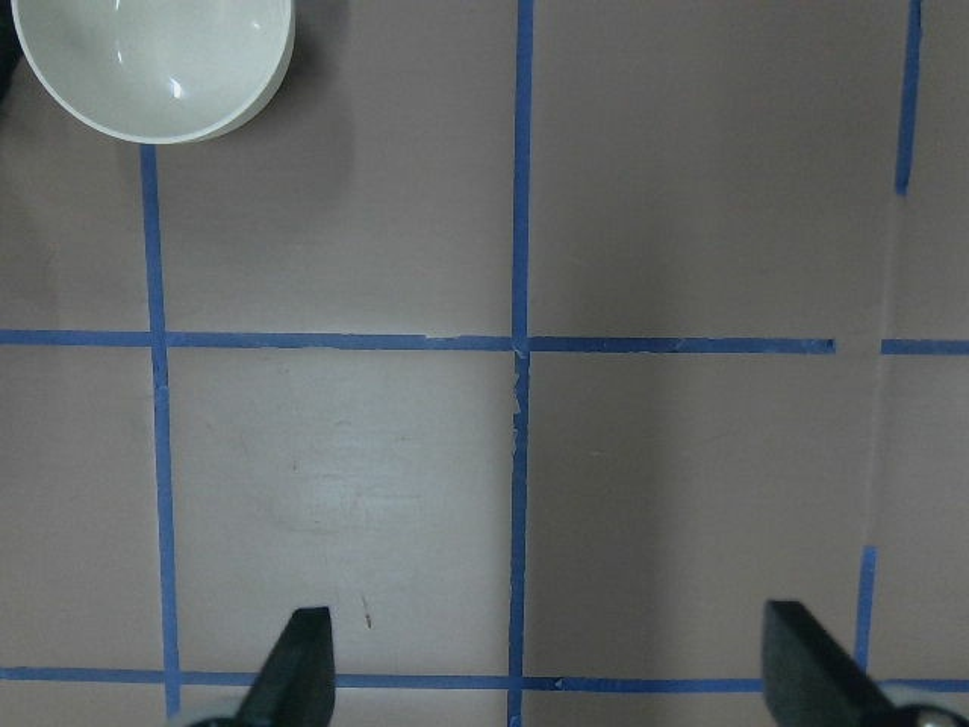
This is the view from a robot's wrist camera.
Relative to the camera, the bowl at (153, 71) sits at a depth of 439 mm.
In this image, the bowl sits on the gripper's left.
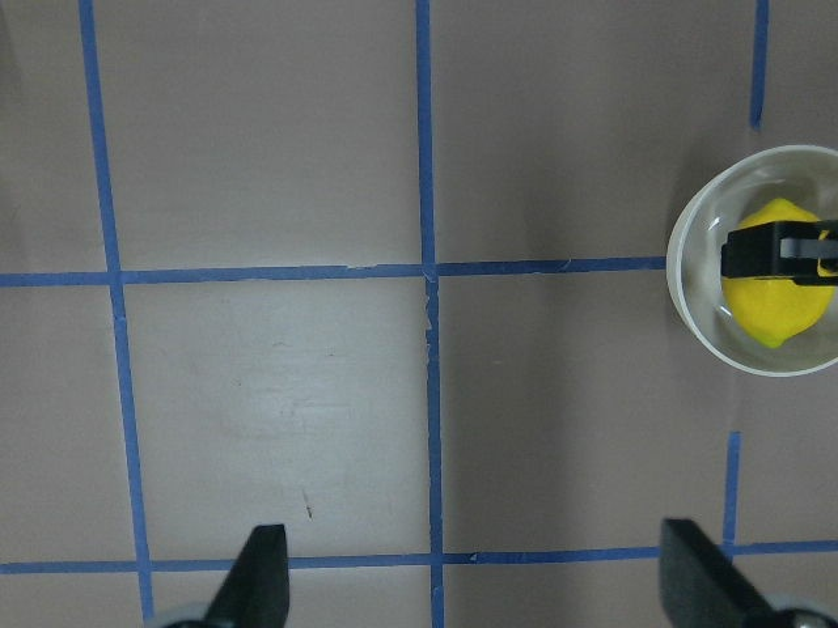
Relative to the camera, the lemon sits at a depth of 409 mm.
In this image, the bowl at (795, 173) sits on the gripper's right.
